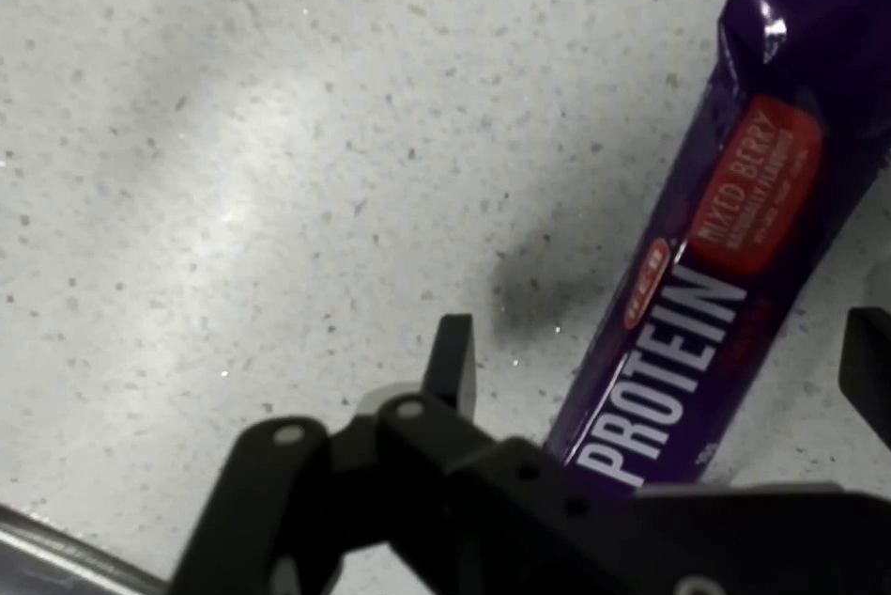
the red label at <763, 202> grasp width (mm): 20
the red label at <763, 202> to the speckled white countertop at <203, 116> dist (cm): 12.7
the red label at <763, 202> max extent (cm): 3.6
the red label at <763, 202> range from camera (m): 0.142
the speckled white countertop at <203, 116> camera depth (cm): 15.9
